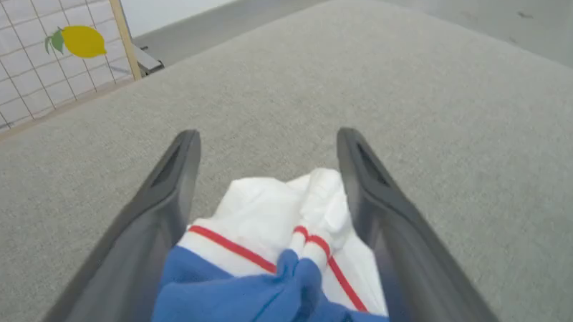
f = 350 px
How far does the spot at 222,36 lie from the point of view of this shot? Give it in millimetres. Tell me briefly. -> I'd say 1212 mm.
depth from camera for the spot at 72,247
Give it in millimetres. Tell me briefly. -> Maybe 215 mm.
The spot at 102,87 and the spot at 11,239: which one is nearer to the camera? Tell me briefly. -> That would be the spot at 11,239.
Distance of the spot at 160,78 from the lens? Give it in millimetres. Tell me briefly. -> About 361 mm.
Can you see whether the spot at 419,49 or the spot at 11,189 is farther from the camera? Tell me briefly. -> That's the spot at 419,49.
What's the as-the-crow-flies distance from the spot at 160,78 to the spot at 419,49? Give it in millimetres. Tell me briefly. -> Roughly 301 mm.
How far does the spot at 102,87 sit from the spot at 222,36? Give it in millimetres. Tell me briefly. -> They're about 541 mm apart.
